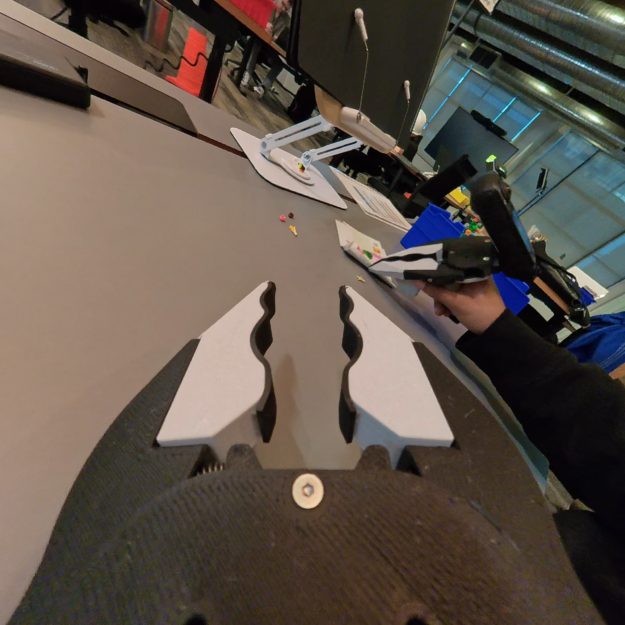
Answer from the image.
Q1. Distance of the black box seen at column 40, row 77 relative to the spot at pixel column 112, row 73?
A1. Approximately 16.0 cm

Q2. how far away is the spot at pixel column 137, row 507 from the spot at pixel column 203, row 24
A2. Approximately 180.3 cm

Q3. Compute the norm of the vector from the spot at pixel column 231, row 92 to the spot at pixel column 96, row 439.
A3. Approximately 437.0 cm

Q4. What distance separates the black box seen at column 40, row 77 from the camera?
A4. Approximately 22.8 cm

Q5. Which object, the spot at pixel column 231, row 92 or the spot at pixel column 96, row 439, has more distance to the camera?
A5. The spot at pixel column 231, row 92

